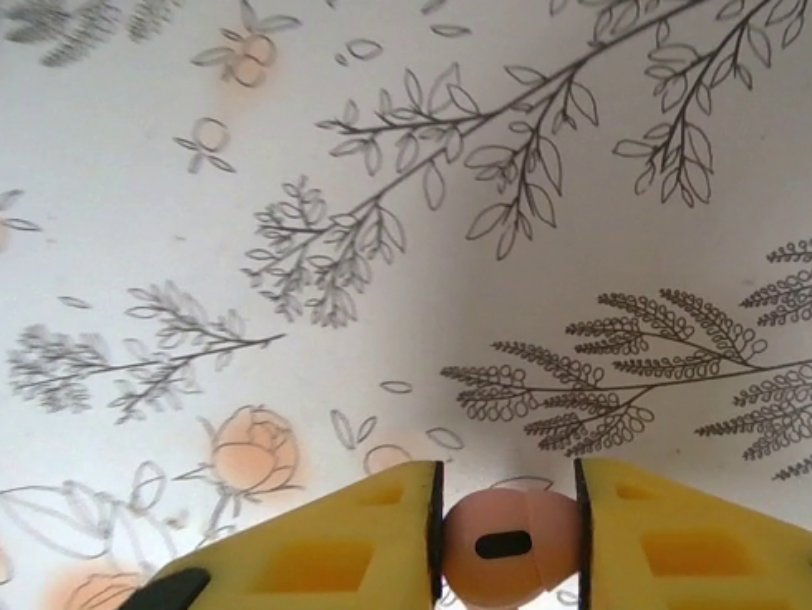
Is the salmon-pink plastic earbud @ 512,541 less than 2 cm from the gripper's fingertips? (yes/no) yes
